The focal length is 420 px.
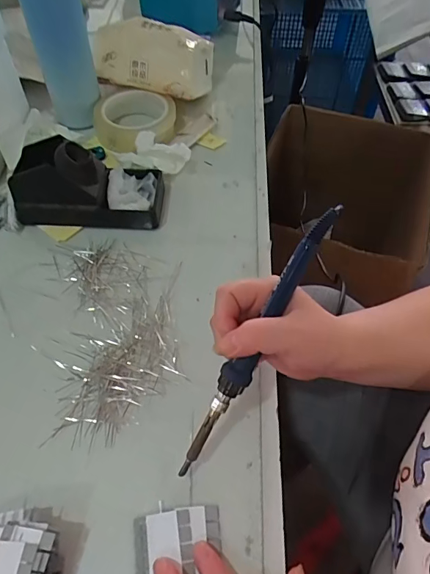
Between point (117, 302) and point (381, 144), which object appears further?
point (381, 144)

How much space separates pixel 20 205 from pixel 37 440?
25.2 cm

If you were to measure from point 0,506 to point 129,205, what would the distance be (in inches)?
11.64

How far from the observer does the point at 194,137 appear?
1.848 ft

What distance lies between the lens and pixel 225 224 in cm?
47.0

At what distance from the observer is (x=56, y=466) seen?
32.0cm

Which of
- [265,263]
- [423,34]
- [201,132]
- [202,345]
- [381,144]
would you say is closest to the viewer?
[202,345]

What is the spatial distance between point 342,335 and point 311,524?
0.664 metres

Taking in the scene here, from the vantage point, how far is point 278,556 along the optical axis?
0.956 ft

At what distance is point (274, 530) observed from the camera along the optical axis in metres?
0.301

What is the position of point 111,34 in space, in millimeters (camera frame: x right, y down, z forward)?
(-139, -337, 560)

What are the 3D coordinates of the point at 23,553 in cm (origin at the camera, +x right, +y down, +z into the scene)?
(-11.9, 16.5, 26.0)

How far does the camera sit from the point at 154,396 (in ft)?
1.151

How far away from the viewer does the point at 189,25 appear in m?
0.846

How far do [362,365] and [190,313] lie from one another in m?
0.164

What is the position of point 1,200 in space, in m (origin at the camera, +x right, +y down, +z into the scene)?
(-0.249, -0.101, 0.488)

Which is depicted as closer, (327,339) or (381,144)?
(327,339)

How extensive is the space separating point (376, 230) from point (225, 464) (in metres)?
1.101

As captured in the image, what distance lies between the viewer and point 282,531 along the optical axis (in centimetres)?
30.0

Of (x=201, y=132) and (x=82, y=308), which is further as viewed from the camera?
(x=201, y=132)

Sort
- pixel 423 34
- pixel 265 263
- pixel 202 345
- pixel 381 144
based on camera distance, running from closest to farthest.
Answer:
pixel 202 345 < pixel 265 263 < pixel 381 144 < pixel 423 34

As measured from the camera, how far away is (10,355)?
14.57 inches

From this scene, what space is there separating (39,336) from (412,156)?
1.067 m
